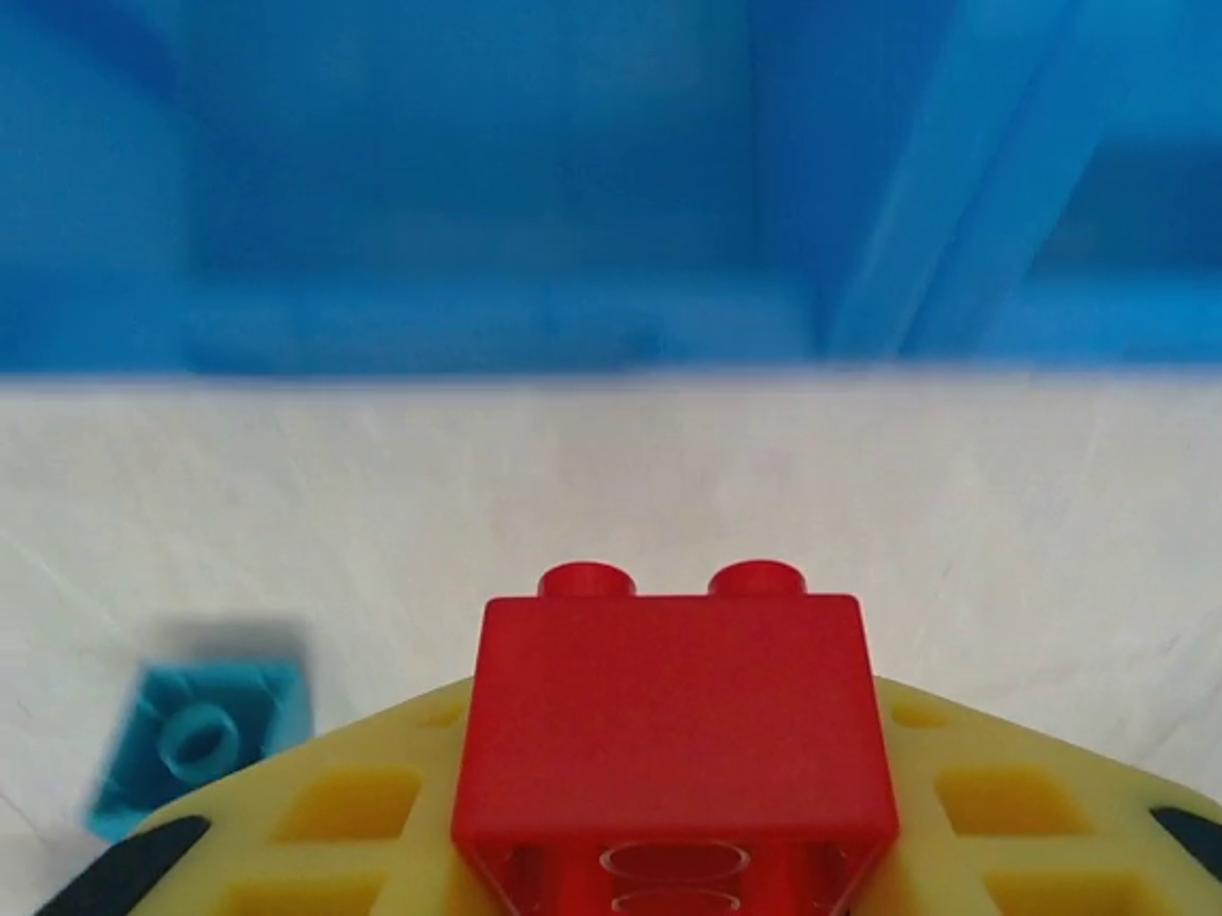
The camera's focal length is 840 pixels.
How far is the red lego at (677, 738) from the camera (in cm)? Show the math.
Actual size ≈ 3.1 cm
Opposite edges: (466, 738), (880, 738)
Size in pixels = 880 - 466 = 414 px
Depth = focal length * actual size / size in pixels = 840 * 3.1 / 414 = 6.3 cm
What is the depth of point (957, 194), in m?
0.103
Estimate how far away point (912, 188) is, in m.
0.102
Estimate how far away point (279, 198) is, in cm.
18.3
